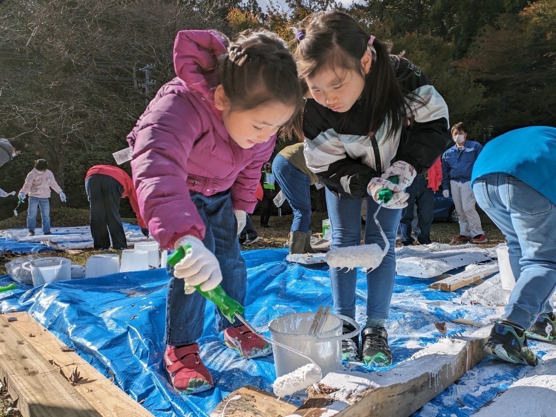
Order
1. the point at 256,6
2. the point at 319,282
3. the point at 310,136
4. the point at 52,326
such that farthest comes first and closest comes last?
the point at 256,6
the point at 319,282
the point at 52,326
the point at 310,136

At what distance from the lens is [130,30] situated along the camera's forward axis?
11.4m

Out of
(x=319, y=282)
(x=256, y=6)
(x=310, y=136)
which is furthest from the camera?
(x=256, y=6)

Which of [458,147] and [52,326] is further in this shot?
[458,147]

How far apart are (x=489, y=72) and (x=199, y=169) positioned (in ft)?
43.7

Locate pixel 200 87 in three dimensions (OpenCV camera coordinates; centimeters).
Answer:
(-28, -44, 158)

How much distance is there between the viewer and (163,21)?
10844mm

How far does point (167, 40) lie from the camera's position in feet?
36.7

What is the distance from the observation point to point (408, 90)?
1891 mm

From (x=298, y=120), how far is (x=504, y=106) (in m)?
12.9

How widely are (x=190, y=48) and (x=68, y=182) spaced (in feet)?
43.0

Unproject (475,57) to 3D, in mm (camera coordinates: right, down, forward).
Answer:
(5779, -4412, 12617)

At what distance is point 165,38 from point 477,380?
11324mm

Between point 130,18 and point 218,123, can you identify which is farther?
point 130,18

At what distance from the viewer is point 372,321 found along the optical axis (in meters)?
2.05

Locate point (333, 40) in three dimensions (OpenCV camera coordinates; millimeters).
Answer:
(218, -663, 1694)

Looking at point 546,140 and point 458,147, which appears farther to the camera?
point 458,147

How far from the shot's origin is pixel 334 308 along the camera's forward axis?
215 centimetres

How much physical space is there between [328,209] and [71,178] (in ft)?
42.1

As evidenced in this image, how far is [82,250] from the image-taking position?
614 cm

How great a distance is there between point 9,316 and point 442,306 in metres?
2.72

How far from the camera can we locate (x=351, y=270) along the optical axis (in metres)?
2.07

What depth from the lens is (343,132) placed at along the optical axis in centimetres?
194
